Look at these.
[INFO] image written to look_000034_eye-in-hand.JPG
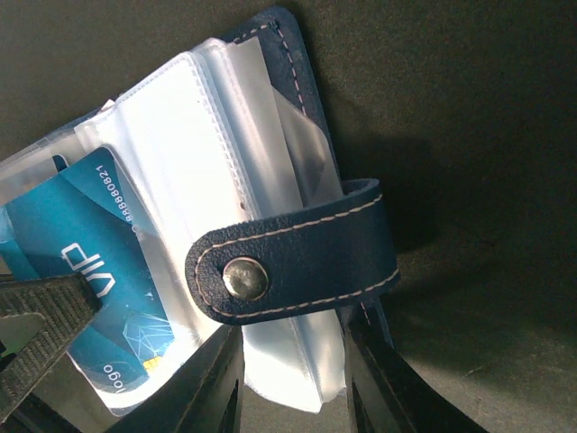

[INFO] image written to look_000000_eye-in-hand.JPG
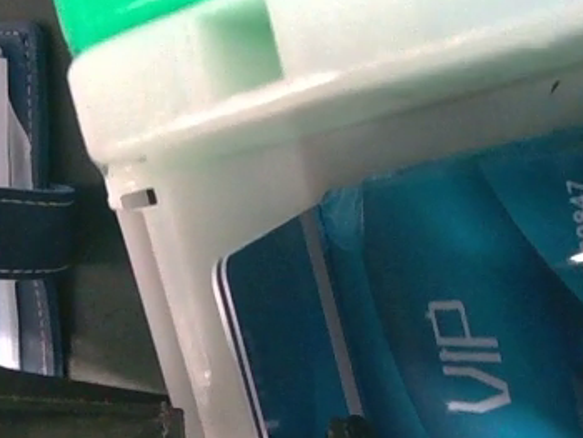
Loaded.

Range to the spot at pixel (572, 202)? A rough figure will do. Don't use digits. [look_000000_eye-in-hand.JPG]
ten centimetres
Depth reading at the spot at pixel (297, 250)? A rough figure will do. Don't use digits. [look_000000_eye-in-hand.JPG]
eleven centimetres
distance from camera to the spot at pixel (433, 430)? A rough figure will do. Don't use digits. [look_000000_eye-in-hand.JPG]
eleven centimetres
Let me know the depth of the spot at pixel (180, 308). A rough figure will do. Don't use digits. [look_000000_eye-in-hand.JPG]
eleven centimetres
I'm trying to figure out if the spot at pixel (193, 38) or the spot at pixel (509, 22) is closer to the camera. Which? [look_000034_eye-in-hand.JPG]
the spot at pixel (509, 22)
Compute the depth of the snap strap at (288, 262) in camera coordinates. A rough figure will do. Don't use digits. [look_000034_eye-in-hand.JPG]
seven centimetres
